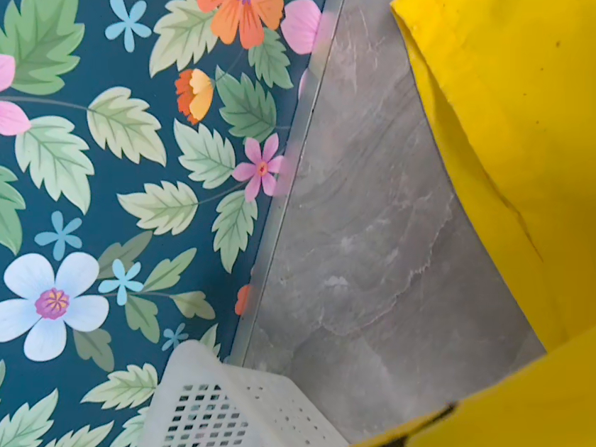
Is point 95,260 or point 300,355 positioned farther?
point 300,355

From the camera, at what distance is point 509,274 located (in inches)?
11.86

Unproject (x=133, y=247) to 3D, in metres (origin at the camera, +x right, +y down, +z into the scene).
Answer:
(-0.139, 0.019, 0.396)

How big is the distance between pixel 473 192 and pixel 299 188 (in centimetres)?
16.0

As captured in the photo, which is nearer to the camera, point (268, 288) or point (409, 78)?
point (409, 78)

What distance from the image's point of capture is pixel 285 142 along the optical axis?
46.7 centimetres

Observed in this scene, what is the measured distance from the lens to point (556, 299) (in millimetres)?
284

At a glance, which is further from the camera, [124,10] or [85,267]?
[85,267]

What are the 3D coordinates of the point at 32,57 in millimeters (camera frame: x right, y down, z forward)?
(-170, -99, 306)

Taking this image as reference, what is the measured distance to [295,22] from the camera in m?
0.43

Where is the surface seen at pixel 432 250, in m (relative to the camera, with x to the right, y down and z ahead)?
(0.095, 0.019, 0.340)

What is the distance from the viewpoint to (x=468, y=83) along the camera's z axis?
0.32 meters

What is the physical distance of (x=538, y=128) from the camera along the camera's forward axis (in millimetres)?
296

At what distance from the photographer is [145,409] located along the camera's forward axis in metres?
0.46

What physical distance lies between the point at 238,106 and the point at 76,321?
0.710 feet

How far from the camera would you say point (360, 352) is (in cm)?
37.7

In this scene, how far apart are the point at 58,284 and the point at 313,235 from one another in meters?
0.21

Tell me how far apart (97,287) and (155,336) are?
0.265ft

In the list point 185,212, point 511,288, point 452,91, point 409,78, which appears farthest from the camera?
point 185,212

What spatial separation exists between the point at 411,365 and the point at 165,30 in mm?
294

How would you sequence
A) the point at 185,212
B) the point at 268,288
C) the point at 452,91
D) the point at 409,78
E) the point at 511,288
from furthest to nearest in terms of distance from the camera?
1. the point at 268,288
2. the point at 185,212
3. the point at 409,78
4. the point at 452,91
5. the point at 511,288

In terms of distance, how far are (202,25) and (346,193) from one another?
0.545 ft

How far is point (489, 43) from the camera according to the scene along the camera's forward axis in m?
0.32
